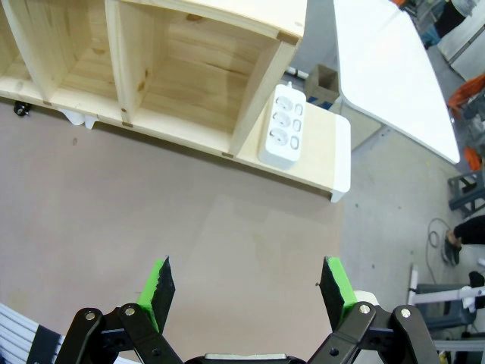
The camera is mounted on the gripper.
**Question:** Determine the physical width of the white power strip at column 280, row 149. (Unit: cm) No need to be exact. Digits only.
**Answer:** 7

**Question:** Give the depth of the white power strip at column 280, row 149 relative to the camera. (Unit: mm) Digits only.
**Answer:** 485

